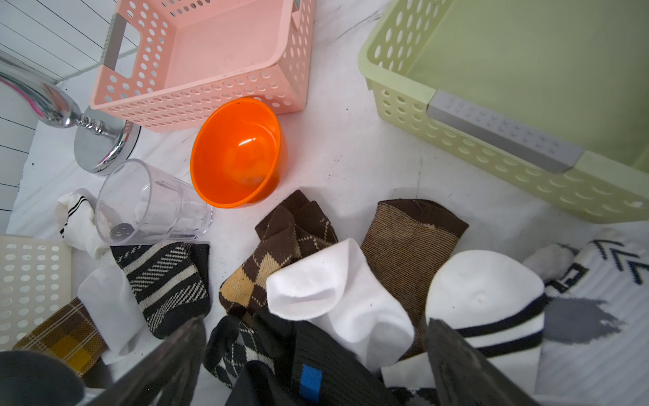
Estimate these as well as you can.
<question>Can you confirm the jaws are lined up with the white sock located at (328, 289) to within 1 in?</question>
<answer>no</answer>
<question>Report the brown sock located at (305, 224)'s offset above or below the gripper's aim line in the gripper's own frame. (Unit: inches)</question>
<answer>The up/down offset of the brown sock located at (305, 224) from the tool axis, in the gripper's frame, is 1.3 in down.</answer>
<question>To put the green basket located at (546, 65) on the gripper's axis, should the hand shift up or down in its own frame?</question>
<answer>To aim directly at the green basket located at (546, 65), the end effector must shift, in its own frame, up.</answer>
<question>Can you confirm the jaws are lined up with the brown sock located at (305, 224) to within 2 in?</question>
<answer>yes</answer>
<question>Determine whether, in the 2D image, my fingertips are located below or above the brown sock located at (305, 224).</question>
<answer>In the 2D image, the fingertips are below the brown sock located at (305, 224).</answer>
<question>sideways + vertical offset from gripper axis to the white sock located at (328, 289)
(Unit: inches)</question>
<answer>To center the white sock located at (328, 289) on the tool axis, the gripper moves 0.3 in right and 1.9 in down.</answer>
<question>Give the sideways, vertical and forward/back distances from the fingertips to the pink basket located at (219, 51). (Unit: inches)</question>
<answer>The move is 6.0 in left, 5.0 in up and 13.9 in forward.</answer>
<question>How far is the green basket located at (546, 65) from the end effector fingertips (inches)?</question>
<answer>Distance is 10.9 in.</answer>
